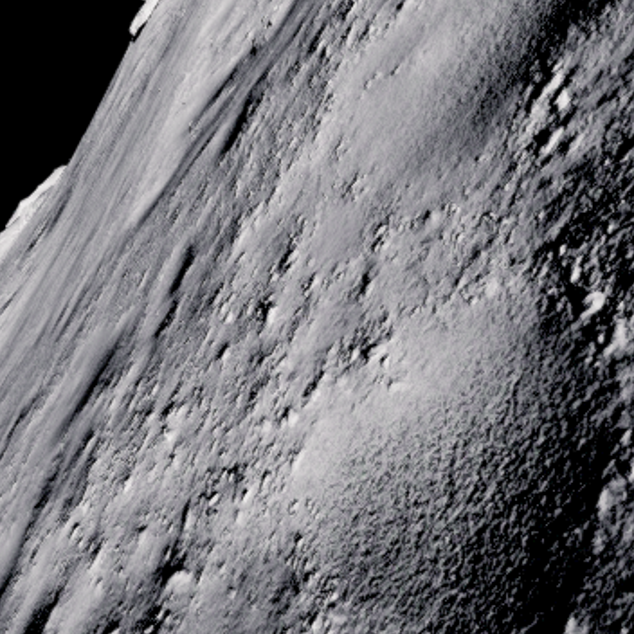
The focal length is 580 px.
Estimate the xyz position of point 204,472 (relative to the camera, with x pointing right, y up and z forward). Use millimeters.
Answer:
(-461, -619, 2285)

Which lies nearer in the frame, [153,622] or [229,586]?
[229,586]

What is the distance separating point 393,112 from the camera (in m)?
2.36

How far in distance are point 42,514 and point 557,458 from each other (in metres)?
3.80

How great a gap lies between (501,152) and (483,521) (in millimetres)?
1031

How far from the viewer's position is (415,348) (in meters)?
1.64

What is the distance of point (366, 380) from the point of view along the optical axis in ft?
5.72

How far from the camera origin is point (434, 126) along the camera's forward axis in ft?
6.78

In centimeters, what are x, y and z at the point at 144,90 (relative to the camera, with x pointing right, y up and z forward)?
(-443, 579, 1410)

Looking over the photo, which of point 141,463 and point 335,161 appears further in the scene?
point 141,463

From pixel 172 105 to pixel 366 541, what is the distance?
809cm

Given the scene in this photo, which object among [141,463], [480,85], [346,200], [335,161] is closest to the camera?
[480,85]

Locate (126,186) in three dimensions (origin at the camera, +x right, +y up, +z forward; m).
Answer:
(-2.91, 1.99, 8.41)

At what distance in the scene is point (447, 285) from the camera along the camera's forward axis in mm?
1650

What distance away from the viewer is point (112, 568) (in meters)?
2.58

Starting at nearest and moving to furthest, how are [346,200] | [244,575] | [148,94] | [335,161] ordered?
[244,575] < [346,200] < [335,161] < [148,94]

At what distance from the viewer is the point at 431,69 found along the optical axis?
89.5 inches

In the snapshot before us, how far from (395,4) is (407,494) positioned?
7.99 ft

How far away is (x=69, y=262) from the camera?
1062 cm

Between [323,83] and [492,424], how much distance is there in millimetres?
2443

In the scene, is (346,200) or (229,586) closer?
(229,586)

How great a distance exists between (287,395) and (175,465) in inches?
31.6

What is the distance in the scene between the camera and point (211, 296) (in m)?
3.12
